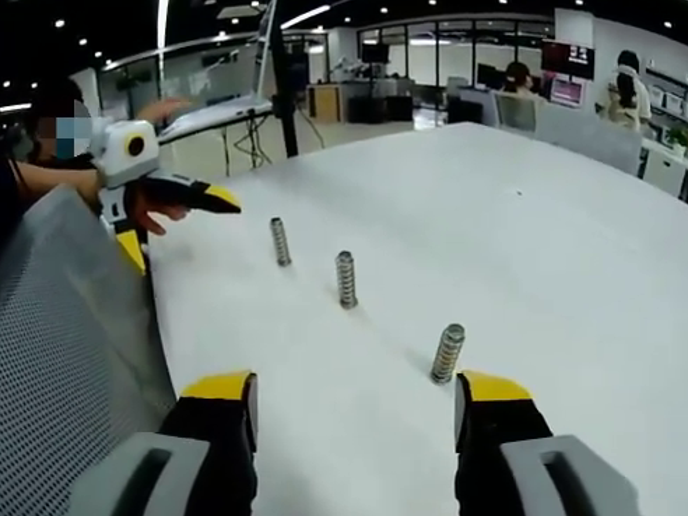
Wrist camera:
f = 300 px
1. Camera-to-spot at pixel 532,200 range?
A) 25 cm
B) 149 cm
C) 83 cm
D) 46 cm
D
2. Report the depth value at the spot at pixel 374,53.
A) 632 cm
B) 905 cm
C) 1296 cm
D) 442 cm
D
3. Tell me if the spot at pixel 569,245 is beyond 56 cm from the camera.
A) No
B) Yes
A
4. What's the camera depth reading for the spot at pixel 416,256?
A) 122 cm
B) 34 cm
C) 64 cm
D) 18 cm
B
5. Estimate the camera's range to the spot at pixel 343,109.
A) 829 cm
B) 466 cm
B
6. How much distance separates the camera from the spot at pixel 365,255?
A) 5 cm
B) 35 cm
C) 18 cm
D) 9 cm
B
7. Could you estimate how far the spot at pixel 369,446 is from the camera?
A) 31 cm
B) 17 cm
B
